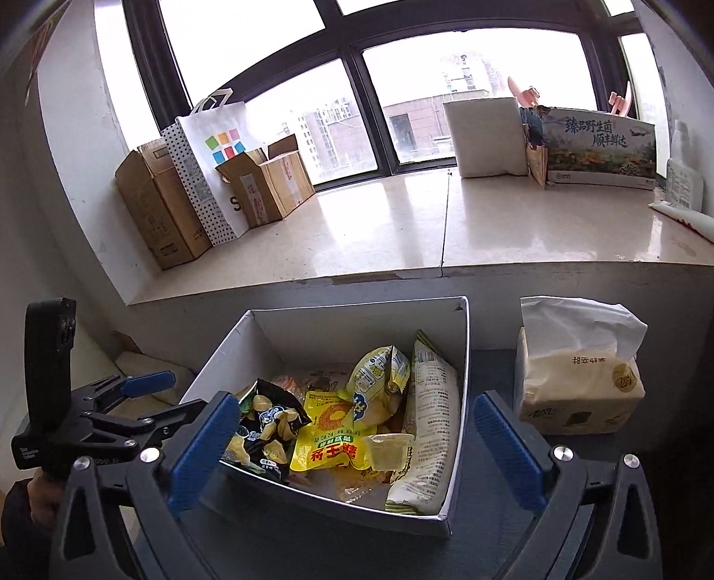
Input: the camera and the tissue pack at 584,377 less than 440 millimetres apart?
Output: yes
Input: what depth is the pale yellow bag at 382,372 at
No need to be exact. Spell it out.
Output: two hundred sixty-two millimetres
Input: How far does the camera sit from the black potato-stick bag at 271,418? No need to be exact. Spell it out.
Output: two hundred seventy-two millimetres
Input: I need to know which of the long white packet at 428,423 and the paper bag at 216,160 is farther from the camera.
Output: the paper bag
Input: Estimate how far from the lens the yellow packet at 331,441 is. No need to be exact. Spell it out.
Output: two hundred forty millimetres
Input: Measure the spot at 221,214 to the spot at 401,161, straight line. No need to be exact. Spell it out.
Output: five hundred thirty-seven millimetres
